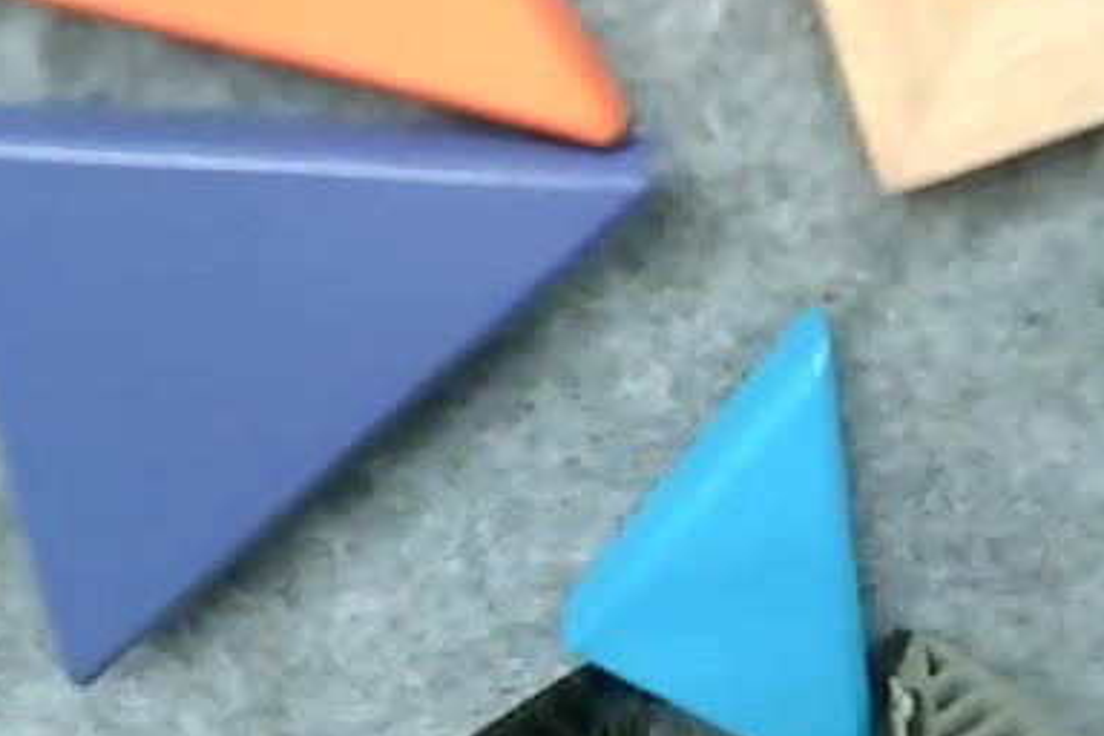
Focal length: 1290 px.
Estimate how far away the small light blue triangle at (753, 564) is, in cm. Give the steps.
Physical size ≈ 2.4 cm
Opposite edges: (578, 584), (855, 553)
Size in pixels = √((855 − 578)² + (584 − 553)²) = 279 px
Depth = focal length × physical size / size in pixels = 1290 × 2.4 / 279 = 11.1 cm
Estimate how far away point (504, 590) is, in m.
0.114
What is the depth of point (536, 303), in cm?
10.0
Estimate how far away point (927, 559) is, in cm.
11.3
